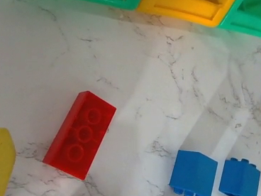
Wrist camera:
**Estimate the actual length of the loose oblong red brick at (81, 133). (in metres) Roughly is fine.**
Roughly 0.06 m at its longest.

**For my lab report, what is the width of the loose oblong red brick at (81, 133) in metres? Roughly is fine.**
The loose oblong red brick at (81, 133): about 0.04 m.

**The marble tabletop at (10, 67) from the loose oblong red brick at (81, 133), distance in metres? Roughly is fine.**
0.08 m

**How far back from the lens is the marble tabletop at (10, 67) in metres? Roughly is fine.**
I'd say 0.22 m.

